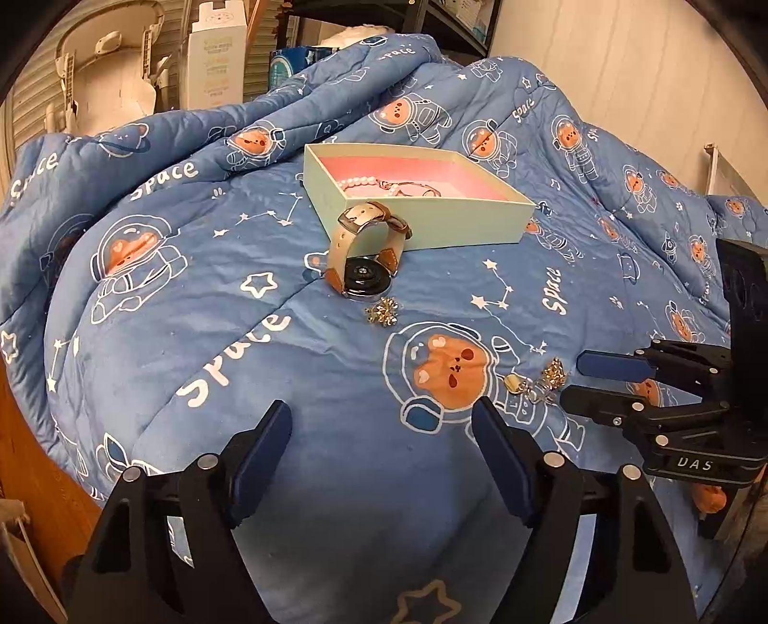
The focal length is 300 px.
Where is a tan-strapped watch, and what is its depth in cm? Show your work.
Pixel: (361, 280)
Edge pixels: (347, 296), (383, 204)
Size in the image = sqrt((383 - 347)^2 + (296 - 204)^2) = 99 px
Actual size ≈ 6.1 cm
Distance = focal length * actual size / size in the image = 300 * 6.1 / 99 = 18.5 cm
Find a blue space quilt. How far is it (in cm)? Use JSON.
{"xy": [166, 302], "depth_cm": 13.9}
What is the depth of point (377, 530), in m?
0.09
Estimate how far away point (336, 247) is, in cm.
16.8
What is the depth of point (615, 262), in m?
0.32
